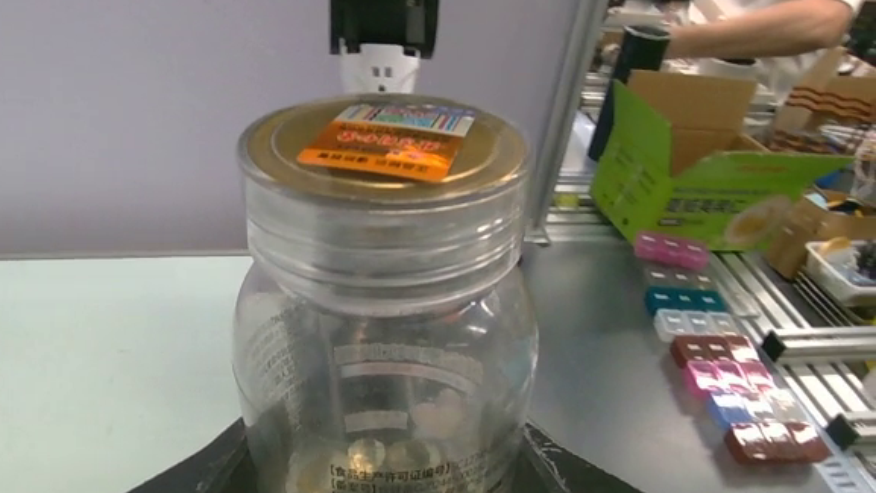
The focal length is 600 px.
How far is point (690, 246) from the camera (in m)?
0.800
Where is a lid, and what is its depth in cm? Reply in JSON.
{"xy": [368, 243], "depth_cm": 7.2}
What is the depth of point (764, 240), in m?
0.869
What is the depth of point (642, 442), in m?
0.587
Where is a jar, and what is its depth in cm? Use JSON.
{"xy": [387, 339], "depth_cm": 8.1}
